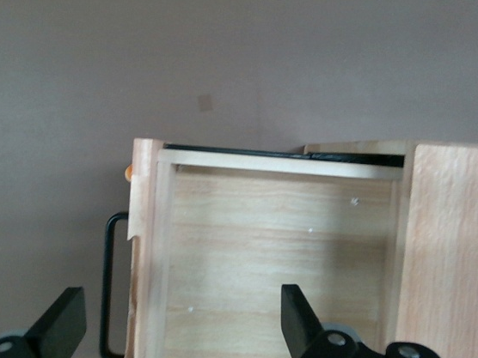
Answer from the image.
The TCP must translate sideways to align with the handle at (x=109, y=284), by nine centimetres to the left.
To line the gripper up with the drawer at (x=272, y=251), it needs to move nine centimetres to the right.
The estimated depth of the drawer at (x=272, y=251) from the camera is forty centimetres.
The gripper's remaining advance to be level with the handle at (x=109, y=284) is eighteen centimetres.
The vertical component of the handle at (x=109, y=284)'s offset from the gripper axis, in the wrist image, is ten centimetres down.
